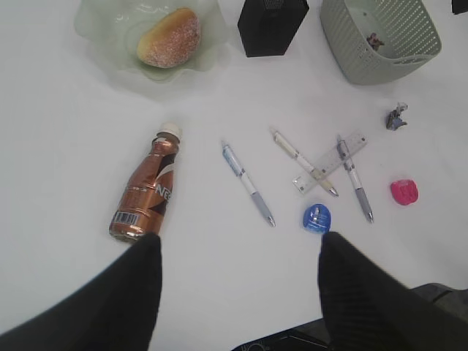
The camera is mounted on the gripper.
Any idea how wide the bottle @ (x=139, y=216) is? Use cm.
5.3 cm
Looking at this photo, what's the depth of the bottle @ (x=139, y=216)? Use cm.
42.1 cm
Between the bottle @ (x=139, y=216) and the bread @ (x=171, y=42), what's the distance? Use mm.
261 mm
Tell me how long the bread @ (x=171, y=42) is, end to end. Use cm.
10.5 cm
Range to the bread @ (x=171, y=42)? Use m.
0.526 m
